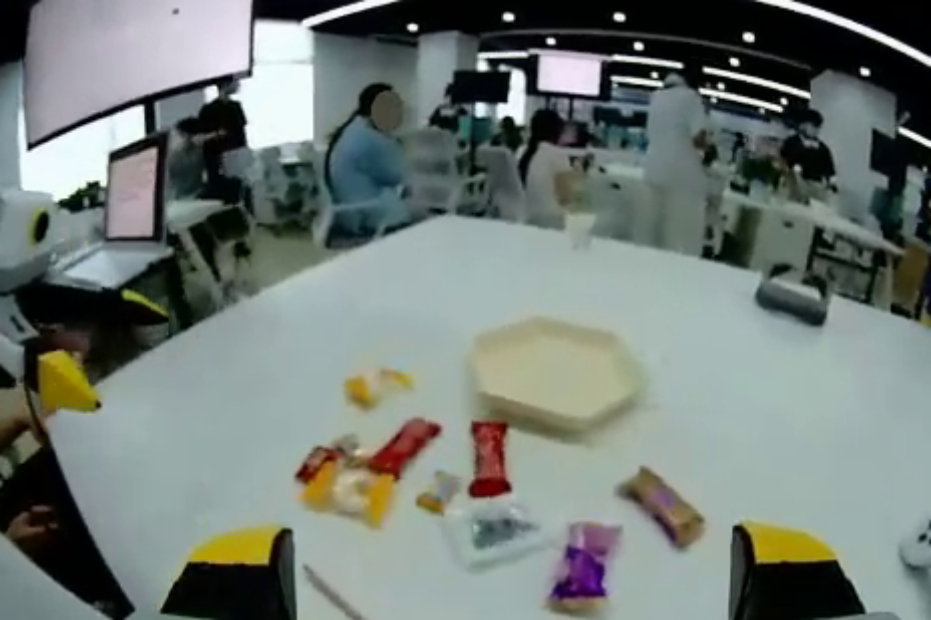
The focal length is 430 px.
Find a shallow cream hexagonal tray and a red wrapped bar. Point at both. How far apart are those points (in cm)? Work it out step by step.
Shallow cream hexagonal tray: pixel (556, 376), depth: about 51.5 cm
Red wrapped bar: pixel (490, 458), depth: about 37.6 cm
Offset in the image plane: about 9.6 cm
Depth offset = 51.5 - 37.6 = 13.9 cm
Straight-line distance = sqrt(offset in the image plane^2 + depth offset^2) = sqrt(9.6^2 + 13.9^2) = 16.9 cm
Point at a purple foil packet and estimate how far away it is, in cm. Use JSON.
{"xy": [580, 562], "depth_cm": 27.6}
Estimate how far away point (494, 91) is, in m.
3.48
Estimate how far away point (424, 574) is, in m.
0.28
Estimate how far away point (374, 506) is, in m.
0.32
